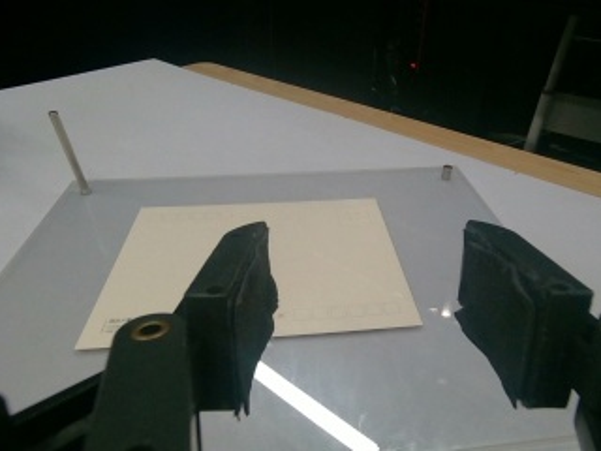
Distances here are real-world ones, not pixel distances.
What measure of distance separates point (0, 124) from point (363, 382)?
0.478m

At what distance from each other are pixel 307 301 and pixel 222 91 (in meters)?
0.403

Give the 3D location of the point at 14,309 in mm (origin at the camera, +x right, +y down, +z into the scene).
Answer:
(-160, 47, 240)

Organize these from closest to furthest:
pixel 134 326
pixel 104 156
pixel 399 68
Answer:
pixel 134 326 < pixel 104 156 < pixel 399 68

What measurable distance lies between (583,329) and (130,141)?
0.434 metres

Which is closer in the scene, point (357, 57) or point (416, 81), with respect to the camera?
point (357, 57)

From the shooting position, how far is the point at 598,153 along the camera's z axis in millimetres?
1683

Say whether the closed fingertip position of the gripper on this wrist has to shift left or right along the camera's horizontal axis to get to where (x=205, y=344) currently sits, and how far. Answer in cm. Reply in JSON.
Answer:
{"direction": "left", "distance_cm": 3.3}

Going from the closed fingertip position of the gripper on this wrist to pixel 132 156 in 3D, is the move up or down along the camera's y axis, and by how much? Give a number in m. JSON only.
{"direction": "up", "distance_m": 0.071}

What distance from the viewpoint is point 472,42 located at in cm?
168.6

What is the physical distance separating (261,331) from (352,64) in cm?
178.2

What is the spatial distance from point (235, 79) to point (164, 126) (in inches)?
9.85

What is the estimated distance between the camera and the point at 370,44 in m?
1.644

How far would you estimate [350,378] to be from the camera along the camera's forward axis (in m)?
0.199

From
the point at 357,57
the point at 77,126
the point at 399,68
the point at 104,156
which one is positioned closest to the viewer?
the point at 104,156

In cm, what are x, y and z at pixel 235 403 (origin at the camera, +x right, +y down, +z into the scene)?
(-1.1, 3.2, 7.4)

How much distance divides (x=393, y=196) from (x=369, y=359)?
0.540 feet

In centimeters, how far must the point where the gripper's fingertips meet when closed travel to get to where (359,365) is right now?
11.4

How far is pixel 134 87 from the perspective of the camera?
1.859ft

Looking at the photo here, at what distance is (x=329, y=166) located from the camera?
1.251 feet

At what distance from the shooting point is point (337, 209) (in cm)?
31.8

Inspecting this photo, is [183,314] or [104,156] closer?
[183,314]

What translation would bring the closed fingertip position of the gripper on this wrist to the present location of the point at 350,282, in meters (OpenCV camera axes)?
(0.014, 0.029, 0.140)

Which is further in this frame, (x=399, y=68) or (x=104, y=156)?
(x=399, y=68)

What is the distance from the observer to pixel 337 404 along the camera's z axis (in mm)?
187

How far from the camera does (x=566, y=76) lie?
1.449 meters

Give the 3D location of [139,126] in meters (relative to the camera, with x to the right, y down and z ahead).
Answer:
(-0.175, -0.108, 0.459)
